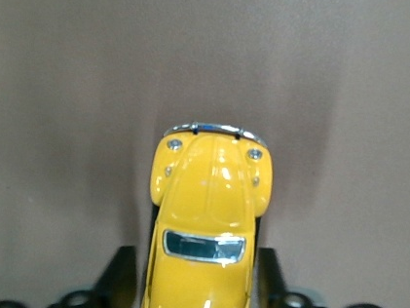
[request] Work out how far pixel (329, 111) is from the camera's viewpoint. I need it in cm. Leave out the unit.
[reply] 15.4
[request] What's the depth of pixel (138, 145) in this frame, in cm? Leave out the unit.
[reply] 15.8
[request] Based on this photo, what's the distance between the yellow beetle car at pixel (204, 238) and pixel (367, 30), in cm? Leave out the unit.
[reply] 10.4
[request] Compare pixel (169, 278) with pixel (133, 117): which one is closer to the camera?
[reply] pixel (169, 278)
